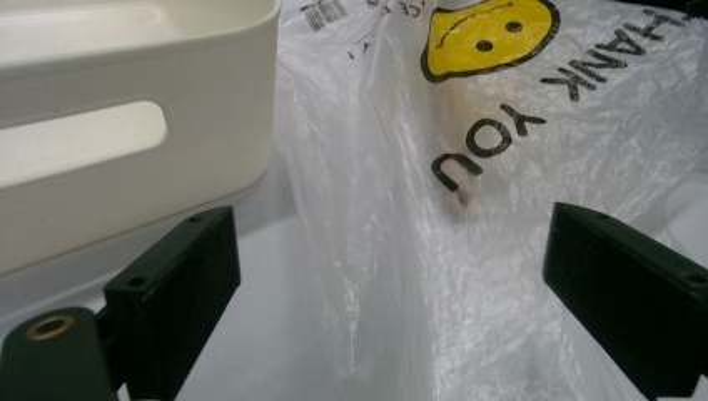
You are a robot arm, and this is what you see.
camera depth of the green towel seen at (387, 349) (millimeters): Green towel not found.
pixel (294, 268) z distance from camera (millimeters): 182
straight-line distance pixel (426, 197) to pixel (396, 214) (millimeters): 25
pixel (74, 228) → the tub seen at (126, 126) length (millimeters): 96
